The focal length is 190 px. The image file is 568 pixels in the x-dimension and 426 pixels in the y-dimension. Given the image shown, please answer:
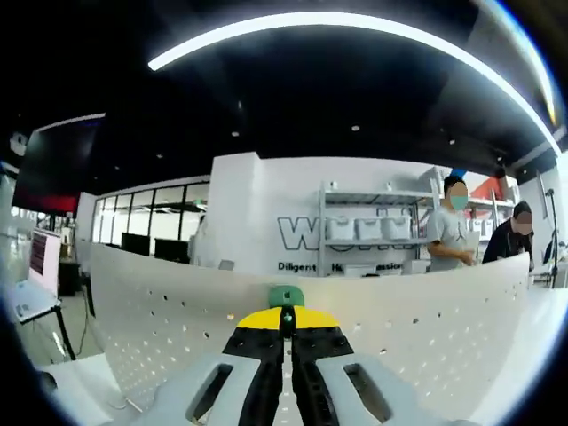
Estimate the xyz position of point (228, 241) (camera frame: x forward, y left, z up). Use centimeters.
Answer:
(253.5, 82.4, -30.8)

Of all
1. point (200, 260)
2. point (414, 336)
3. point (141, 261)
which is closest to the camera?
point (414, 336)

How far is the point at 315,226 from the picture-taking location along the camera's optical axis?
2.613 m

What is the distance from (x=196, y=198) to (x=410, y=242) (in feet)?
12.502

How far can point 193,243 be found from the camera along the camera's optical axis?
2.434 meters

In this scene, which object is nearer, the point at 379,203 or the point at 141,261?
the point at 141,261

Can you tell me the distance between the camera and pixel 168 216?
362.7cm

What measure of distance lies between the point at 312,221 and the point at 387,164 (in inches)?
59.43

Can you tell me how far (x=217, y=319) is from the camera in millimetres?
138

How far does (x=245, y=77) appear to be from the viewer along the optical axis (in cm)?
147.4

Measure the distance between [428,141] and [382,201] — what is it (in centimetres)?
124.9

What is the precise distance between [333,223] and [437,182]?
164.9 cm

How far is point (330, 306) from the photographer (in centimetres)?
12.7

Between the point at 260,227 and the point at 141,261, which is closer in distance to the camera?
the point at 141,261

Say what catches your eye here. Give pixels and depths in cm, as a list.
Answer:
- small green plastic hook (286,296): 12.7 cm

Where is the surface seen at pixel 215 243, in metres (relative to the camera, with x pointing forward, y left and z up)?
(2.534, 1.030, -0.339)

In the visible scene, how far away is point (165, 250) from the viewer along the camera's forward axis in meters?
2.931

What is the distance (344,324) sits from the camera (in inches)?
4.82
